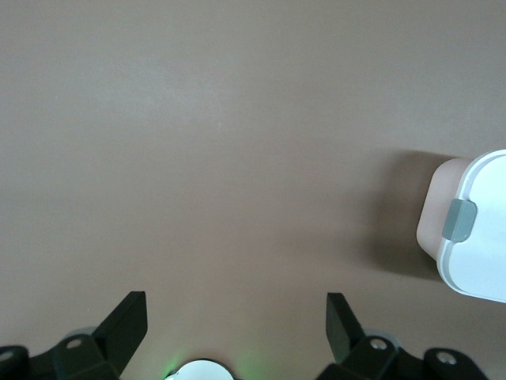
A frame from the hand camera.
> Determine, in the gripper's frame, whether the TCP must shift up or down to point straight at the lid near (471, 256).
down
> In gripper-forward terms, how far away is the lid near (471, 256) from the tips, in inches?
roughly 10.7 inches
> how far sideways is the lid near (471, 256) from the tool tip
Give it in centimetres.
right by 32.2 centimetres
